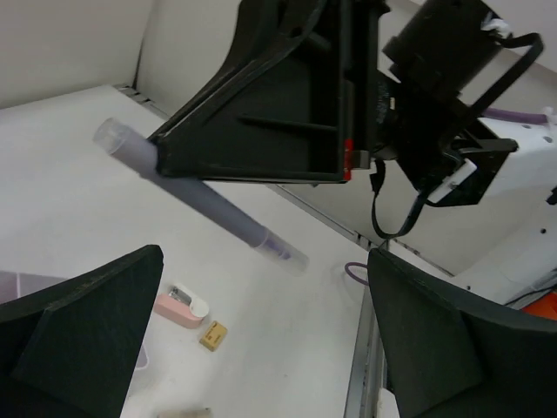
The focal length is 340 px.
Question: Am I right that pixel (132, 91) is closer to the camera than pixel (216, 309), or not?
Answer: No.

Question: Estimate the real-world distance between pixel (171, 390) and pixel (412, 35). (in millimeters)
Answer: The distance of pixel (171, 390) from pixel (412, 35) is about 401 mm.

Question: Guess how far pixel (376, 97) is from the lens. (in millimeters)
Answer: The distance between the lens and pixel (376, 97) is 166 mm.

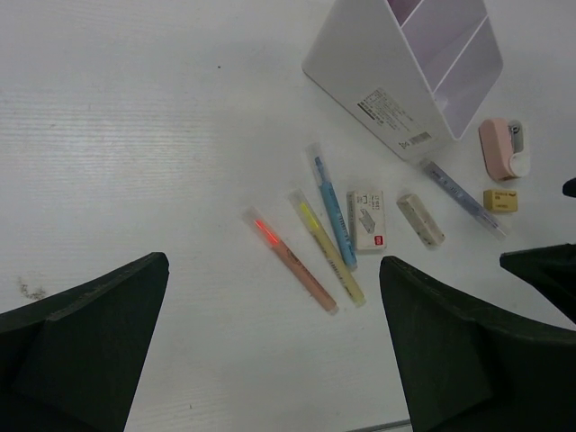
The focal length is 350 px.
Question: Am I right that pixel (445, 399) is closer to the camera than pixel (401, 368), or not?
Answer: Yes.

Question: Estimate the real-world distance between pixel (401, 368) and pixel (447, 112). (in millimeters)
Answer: The distance of pixel (401, 368) from pixel (447, 112) is about 297 mm.

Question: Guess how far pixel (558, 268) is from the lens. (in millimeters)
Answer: The distance between the lens and pixel (558, 268) is 229 mm.

